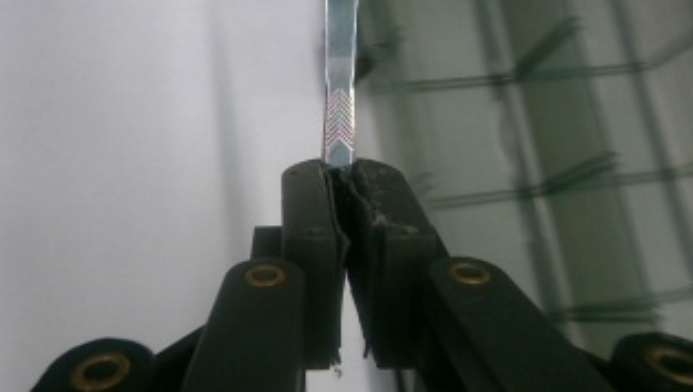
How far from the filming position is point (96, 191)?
166 mm

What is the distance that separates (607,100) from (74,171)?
0.22 m

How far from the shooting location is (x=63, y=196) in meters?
0.16

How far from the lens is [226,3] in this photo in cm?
19.2

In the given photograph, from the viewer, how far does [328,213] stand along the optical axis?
89 millimetres

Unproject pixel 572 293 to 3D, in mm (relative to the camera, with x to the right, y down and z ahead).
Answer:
(83, 36, 184)

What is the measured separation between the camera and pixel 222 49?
0.19 meters

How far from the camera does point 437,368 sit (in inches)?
2.91

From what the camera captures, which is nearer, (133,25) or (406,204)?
(406,204)

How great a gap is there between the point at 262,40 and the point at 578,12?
0.458ft

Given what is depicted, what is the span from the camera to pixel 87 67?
6.91 inches

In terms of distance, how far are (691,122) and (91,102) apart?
234 millimetres

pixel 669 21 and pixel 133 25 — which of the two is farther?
pixel 669 21

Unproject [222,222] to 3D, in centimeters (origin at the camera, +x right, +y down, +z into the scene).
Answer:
(-4.5, 1.0, 17.1)

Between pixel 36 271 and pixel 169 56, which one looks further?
pixel 169 56

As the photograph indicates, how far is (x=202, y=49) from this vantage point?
0.19 metres

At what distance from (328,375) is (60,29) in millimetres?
164

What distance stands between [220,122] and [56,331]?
3.66 inches

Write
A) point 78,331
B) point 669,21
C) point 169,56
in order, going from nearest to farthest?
point 78,331, point 169,56, point 669,21

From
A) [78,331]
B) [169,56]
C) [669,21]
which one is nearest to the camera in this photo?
[78,331]

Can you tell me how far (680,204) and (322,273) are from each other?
0.19m

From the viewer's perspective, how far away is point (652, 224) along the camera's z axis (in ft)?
0.67

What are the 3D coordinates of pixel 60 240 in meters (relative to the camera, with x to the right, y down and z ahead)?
(-0.100, 0.015, 0.160)
